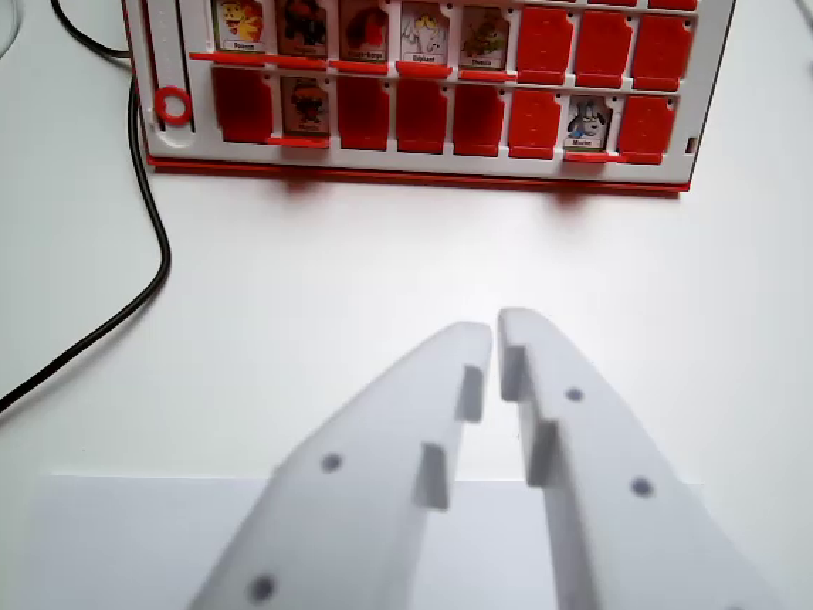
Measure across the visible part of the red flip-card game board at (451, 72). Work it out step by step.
Real size ≈ 30.4 cm
Opposite edges: (135, 72), (718, 72)
Apparent size = 718 - 135 = 583 px
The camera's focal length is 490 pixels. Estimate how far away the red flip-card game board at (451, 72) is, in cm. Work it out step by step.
Depth = focal length × real size / apparent size = 490 × 30.4 / 583 = 25.6 cm
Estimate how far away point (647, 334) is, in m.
0.256
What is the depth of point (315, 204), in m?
0.275
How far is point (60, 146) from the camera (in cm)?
27.7
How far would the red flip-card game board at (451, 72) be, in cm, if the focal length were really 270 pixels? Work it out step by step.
Depth = focal length × real size / apparent size = 270 × 30.4 / 583 = 14.1 cm
